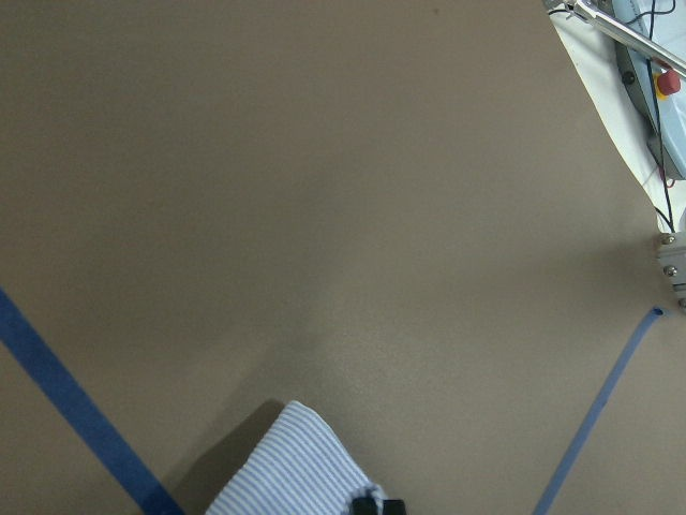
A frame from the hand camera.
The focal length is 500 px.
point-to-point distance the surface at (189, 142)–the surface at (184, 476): 0.14 m
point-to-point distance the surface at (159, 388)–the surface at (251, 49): 0.16 m
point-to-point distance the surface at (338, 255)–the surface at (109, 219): 0.10 m
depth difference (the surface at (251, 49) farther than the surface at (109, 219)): 0.05 m
